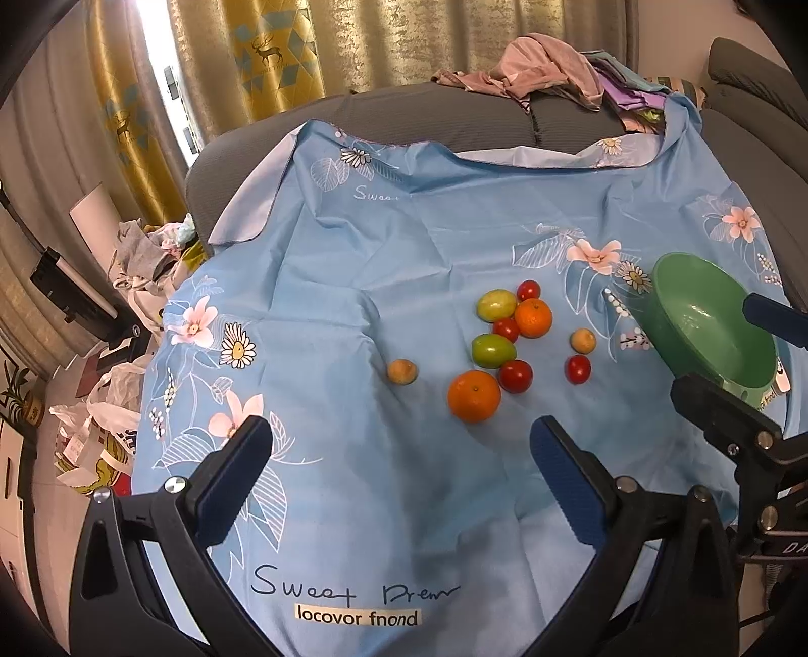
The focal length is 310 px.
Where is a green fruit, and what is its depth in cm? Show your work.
Pixel: (492, 349)
Opposite edges: (494, 334), (494, 368)
Span in pixels = 368 − 334 = 34 px
Physical span ≈ 3.3 cm
Distance from the camera = focal length × physical span / span in pixels = 310 × 3.3 / 34 = 30.1 cm
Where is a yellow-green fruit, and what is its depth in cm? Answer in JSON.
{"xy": [582, 340], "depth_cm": 28.1}
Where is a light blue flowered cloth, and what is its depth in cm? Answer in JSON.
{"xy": [394, 527], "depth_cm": 19.9}
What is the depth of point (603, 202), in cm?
46.6
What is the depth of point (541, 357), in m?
0.298
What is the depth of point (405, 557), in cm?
18.2
